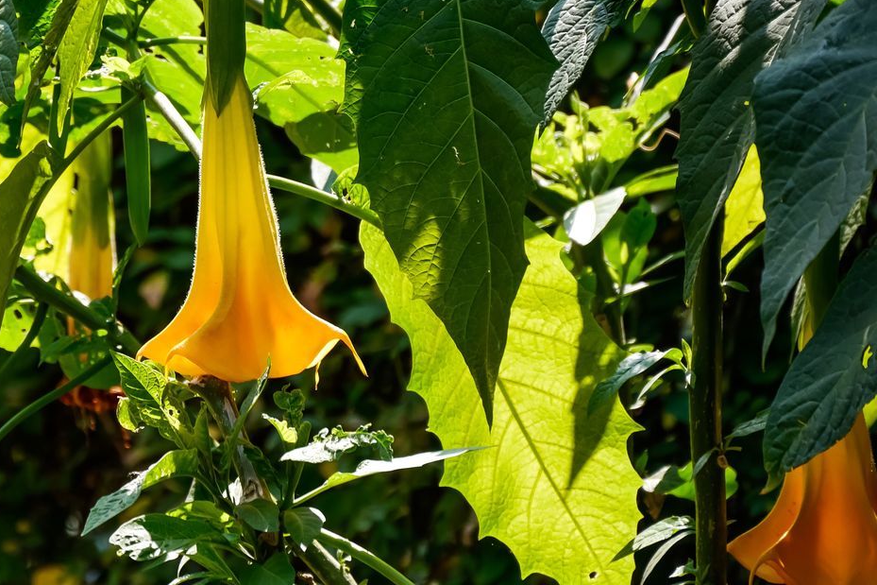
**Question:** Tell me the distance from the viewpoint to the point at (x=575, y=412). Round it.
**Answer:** 105 centimeters

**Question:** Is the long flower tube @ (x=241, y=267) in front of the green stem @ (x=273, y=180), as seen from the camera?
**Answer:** yes

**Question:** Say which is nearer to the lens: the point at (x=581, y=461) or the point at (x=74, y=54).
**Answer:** the point at (x=74, y=54)

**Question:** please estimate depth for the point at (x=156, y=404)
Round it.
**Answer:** 98 centimeters

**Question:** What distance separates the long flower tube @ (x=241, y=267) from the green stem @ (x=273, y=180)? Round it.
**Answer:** 24 centimeters

